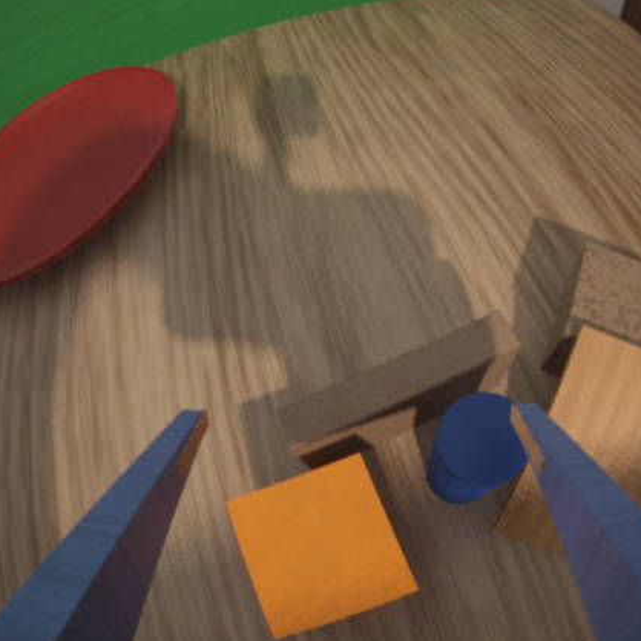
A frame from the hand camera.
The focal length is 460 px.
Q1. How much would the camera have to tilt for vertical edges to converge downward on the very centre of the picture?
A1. 29°.

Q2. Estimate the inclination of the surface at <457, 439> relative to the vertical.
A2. 90°.

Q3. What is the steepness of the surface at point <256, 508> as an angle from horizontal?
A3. 0°.

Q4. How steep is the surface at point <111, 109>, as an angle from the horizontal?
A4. 2°.

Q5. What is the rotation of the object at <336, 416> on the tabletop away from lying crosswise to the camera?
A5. 21°.

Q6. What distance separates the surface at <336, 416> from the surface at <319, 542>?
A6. 0.045 meters.

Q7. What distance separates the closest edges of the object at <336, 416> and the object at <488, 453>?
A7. 0.012 meters.

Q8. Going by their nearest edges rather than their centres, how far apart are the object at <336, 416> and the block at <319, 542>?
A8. 0.009 meters.

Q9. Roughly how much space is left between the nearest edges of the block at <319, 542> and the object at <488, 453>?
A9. 0.022 meters.

